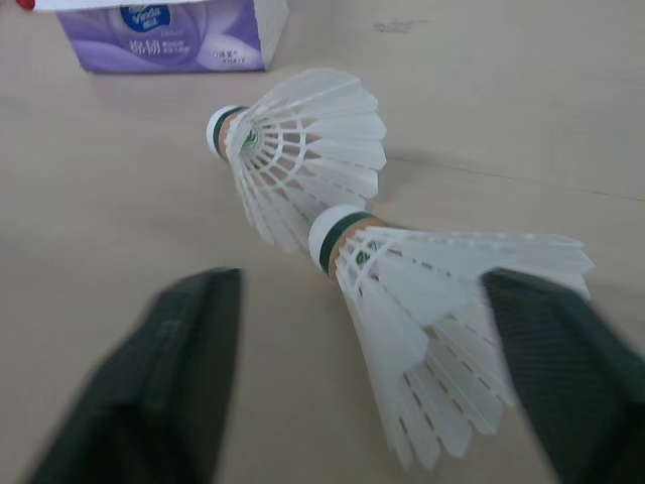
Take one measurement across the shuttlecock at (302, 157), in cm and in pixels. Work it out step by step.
Actual size ≈ 6.3 cm
Edge pixels: (238, 192), (379, 117)
Size in the image = √((379 − 238)² + (192 − 117)²) = 160 px
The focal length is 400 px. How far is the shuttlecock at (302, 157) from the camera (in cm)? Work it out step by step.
Distance from the camera = focal length × actual size / size in the image = 400 × 6.3 / 160 = 15.8 cm
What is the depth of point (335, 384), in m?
0.109
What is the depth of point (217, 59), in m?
0.243
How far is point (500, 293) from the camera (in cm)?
9.1
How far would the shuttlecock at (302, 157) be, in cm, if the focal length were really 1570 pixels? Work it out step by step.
Distance from the camera = focal length × actual size / size in the image = 1570 × 6.3 / 160 = 61.8 cm
